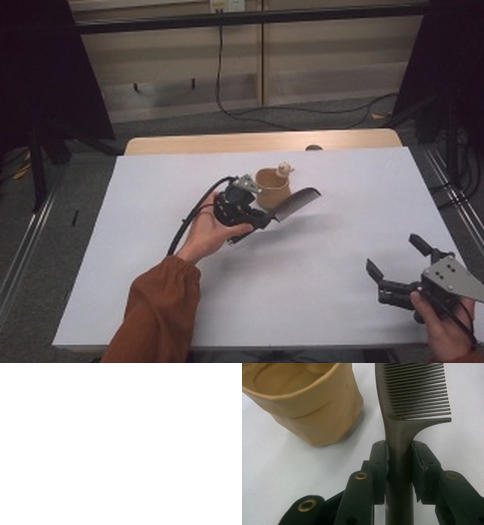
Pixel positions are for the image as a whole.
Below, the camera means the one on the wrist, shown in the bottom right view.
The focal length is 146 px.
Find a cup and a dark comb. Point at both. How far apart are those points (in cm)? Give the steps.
Cup: pixel (310, 403), depth ≈ 9.6 cm
Dark comb: pixel (416, 393), depth ≈ 9.0 cm
Difference across the image ≈ 6.9 cm
Depth difference = 9.6 − 9.0 = 0.6 cm
Straight-line distance = √(difference across the image² + depth difference²) = √(6.9² + 0.6²) = 6.9 cm
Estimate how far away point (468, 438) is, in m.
0.175
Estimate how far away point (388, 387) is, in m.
0.090
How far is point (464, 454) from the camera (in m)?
0.166
